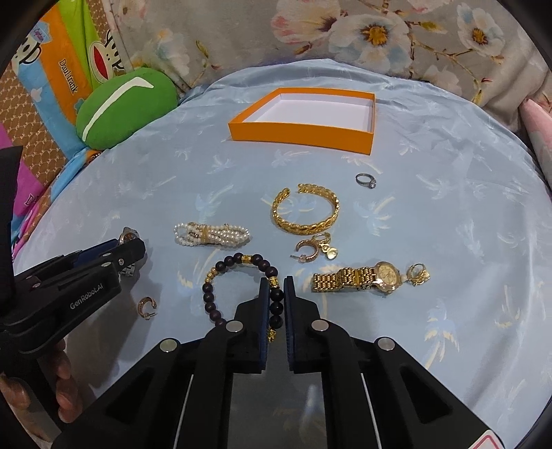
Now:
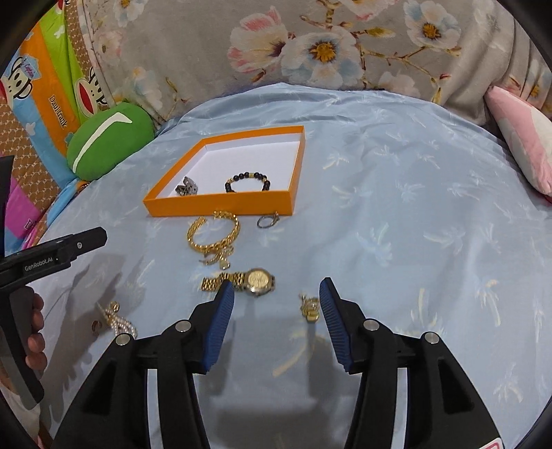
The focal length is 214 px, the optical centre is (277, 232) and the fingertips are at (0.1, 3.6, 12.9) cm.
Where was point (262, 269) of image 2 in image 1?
[388, 264]
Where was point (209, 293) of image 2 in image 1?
[322, 294]
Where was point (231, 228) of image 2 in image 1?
[328, 209]
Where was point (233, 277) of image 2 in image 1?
[360, 274]
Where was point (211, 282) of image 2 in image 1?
[325, 279]
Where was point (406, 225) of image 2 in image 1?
[484, 224]
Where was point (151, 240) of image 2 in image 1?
[208, 219]
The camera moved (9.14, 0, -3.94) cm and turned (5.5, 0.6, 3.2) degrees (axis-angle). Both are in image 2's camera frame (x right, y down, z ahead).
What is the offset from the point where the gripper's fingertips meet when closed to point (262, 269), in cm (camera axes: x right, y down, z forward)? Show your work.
Match in image 1: (388, 264)
Lens distortion: too large to triangulate
Estimated depth ≈ 17.4 cm
Right of the camera = (x - centre x) · depth / focal length = (262 - 277) · 17.4 / 214 = -1.2 cm
Down from the camera = (y - centre y) · depth / focal length = (269 - 232) · 17.4 / 214 = 3.0 cm
From the fingertips = (right, down, depth) - fingertips = (-1.2, 3.0, 17.4) - (0.1, 3.6, 12.9) = (-1.3, -0.6, 4.5) cm
Between the fingers? no
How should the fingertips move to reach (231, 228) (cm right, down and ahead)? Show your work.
Match in image 1: (328, 209)
Lens distortion: small
Without the rotation = (328, 209) rotated by (-5.5, -0.6, -3.2) degrees = (325, 227)
Disparity in x = 325 - 231 = 94 px
Pixels from centre = 325 - 277 = 48 px
Depth = (focal length · move right - pixels from centre · move ahead) / disparity = (214 · 9.14 - 48 · (-3.94)) / 94 = (1955.96 - (-189.12)) / 94 = 2145.08 / 94 = 22.8 cm
Right of the camera = (x - centre x) · depth / focal length = (231 - 277) · 22.8 / 214 = -4.9 cm
Down from the camera = (y - centre y) · depth / focal length = (228 - 232) · 22.8 / 214 = -0.4 cm
From the fingertips = (right, down, depth) - fingertips = (-4.9, -0.4, 22.8) - (0.1, 3.6, 12.9) = (-5.0, -4.0, 9.9) cm
Between the fingers? no
